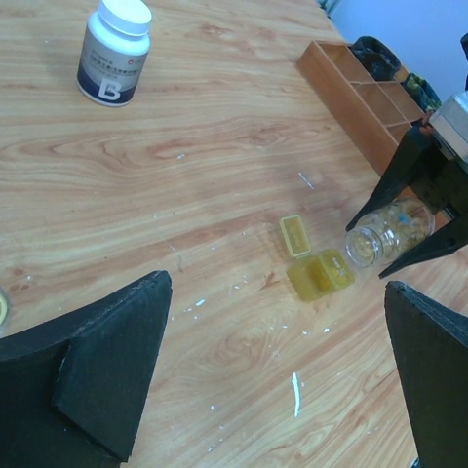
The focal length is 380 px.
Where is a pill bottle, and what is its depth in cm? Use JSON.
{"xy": [117, 41], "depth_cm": 30.7}
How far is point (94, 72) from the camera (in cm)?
32.7
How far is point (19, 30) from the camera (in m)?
0.345
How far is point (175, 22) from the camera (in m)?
0.487
